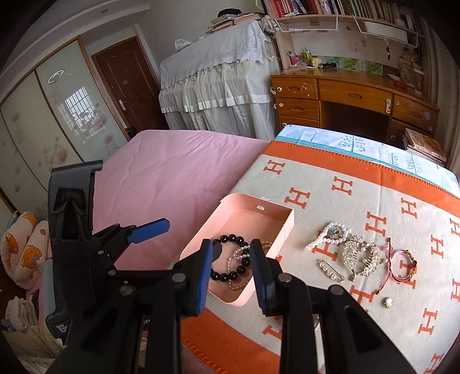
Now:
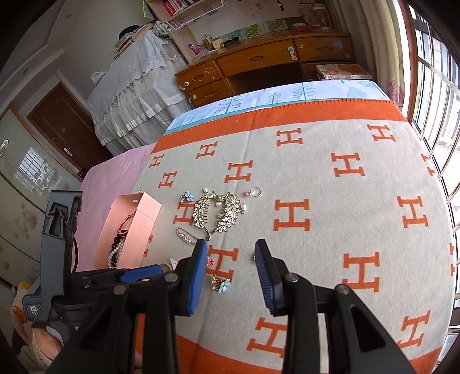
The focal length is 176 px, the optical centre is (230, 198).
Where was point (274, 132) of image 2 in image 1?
[399, 197]
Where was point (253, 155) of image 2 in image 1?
[385, 213]
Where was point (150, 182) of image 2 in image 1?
[270, 190]
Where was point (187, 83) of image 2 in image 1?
[279, 89]
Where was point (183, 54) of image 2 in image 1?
[281, 58]
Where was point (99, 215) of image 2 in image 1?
[150, 185]
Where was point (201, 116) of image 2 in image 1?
[324, 142]
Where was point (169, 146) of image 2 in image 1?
[289, 157]
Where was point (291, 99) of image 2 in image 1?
[407, 169]
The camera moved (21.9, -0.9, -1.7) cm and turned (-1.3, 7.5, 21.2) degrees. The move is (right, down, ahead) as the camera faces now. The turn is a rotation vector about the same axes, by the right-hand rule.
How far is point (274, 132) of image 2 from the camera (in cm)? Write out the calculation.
Match in image 1: (399, 197)
Lens distortion: too large to triangulate
Depth by eye ≈ 30.4 cm
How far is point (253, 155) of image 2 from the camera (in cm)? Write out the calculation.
Match in image 1: (385, 213)
Lens distortion: too large to triangulate
Depth by eye ≈ 29.4 cm
